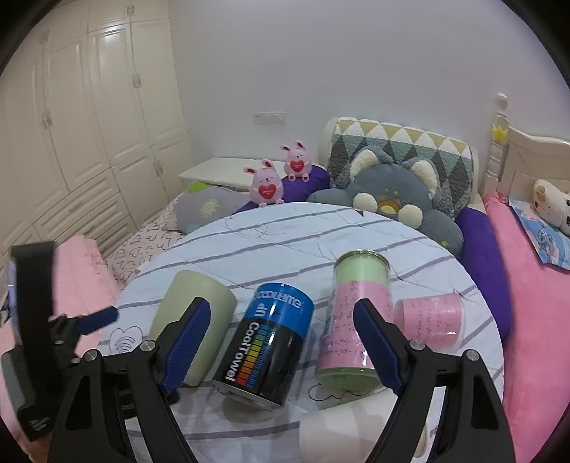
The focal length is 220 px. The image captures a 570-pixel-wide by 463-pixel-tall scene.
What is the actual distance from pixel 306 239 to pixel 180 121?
1.86 m

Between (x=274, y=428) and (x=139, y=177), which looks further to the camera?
(x=139, y=177)

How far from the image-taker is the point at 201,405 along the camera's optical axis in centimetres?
16.1

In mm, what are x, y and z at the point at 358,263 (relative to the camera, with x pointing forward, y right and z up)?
(213, 78, -19)

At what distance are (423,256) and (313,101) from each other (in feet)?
3.46

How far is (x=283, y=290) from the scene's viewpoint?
0.20 metres

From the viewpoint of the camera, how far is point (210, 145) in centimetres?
161.5

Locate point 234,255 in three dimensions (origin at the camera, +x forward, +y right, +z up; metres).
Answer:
(0.330, -0.072, -0.017)

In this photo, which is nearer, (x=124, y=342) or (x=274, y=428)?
(x=274, y=428)

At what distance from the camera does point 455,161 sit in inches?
24.71

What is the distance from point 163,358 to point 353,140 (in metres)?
0.99

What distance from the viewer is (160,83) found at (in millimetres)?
1244

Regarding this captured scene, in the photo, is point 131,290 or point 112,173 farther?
point 112,173

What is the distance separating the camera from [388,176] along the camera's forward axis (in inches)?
27.72

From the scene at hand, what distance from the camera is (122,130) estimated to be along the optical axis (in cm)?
117.3

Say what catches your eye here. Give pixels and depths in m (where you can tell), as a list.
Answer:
- pink-and-green jar (348,322)
- white cup (342,431)
- blue can (267,342): 0.159 m
- green cup (186,301)
- pink cup (431,317): 0.157 m

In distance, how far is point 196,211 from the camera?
108.5cm

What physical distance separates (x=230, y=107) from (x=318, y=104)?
0.66 m
